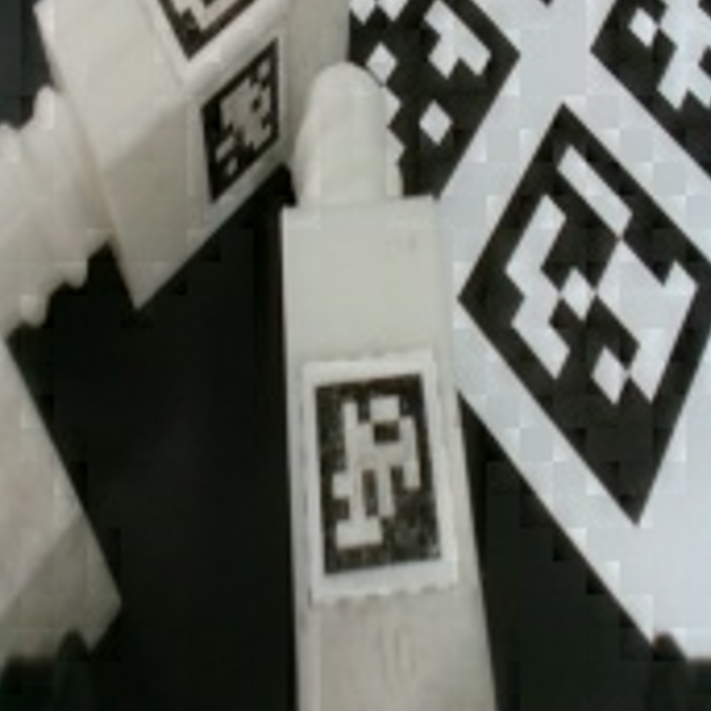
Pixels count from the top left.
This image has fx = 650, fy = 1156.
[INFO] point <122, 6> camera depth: 137 mm
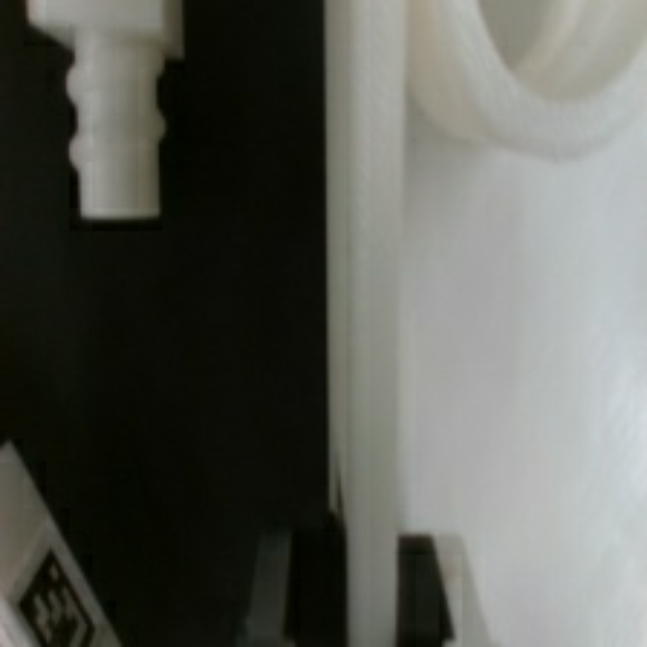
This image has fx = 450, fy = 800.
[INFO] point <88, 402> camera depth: 142 mm
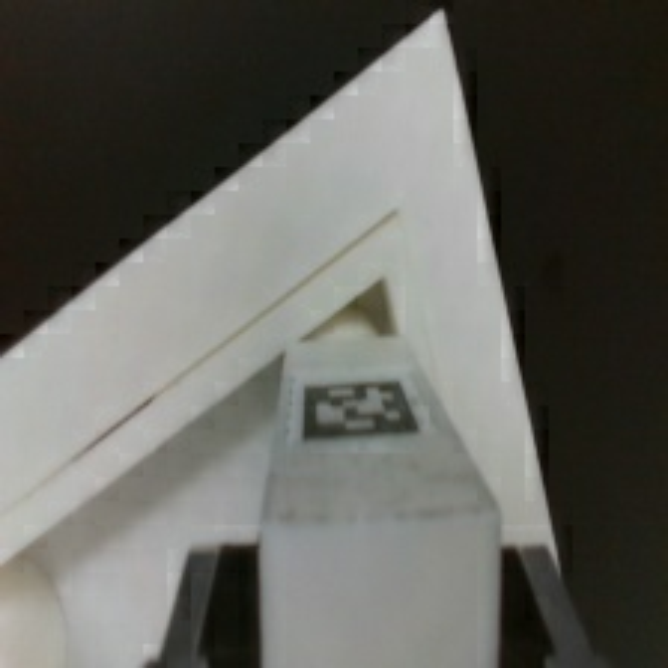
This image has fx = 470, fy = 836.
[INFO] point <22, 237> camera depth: 141 mm
